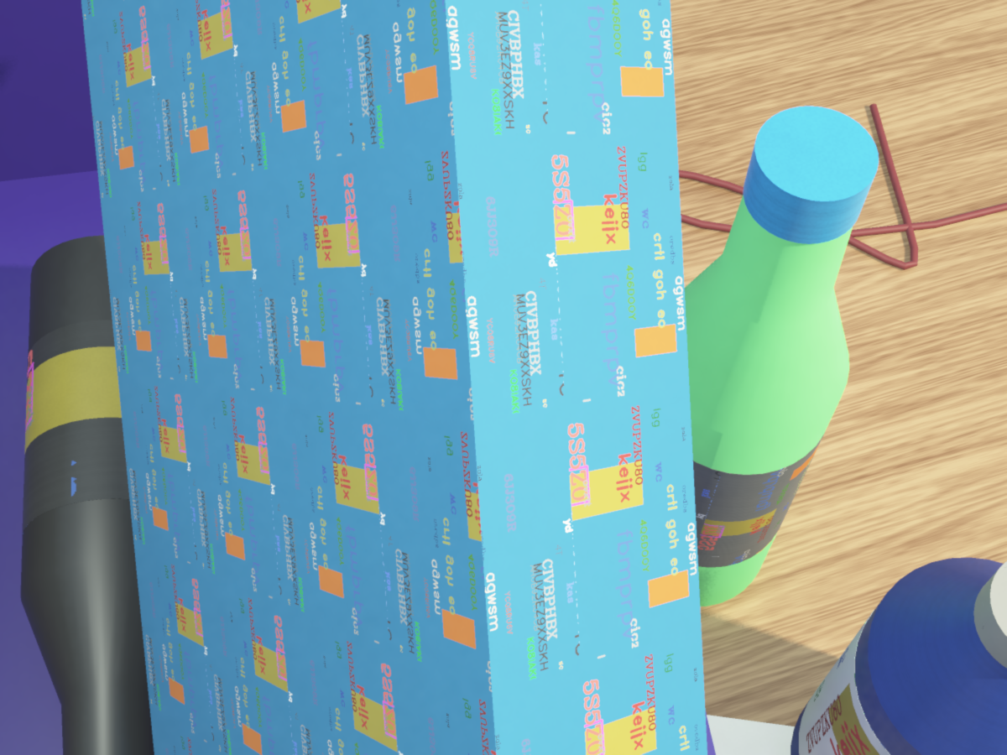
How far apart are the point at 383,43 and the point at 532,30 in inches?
1.19

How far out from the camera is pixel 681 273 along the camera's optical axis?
278mm

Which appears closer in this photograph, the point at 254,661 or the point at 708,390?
the point at 254,661

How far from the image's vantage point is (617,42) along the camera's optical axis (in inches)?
10.41

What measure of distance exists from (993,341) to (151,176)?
37.1 centimetres

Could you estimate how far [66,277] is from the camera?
0.501 metres

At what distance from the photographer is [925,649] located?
0.359m

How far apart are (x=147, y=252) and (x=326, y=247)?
4.27 inches

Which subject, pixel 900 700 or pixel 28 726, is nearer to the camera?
pixel 900 700

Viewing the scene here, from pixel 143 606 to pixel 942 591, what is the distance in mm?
242

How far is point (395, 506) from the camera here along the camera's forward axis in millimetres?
276

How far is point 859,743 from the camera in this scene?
1.290 feet

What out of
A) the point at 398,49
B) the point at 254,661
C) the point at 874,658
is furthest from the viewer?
the point at 874,658

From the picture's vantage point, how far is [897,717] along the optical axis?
14.34 inches

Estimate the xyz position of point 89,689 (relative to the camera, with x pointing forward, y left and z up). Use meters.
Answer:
(0.432, 0.137, -0.103)

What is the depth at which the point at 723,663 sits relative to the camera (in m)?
0.490

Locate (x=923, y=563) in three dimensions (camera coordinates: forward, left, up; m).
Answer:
(0.511, -0.165, -0.073)

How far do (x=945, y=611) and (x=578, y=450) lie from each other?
0.151 metres

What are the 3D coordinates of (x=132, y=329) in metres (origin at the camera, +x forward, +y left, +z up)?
(0.393, 0.112, 0.015)

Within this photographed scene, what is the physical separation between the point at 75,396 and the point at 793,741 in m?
0.288

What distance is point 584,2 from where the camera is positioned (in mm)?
259

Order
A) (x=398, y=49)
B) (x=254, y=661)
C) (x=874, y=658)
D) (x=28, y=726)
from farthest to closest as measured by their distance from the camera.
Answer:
(x=28, y=726), (x=874, y=658), (x=254, y=661), (x=398, y=49)
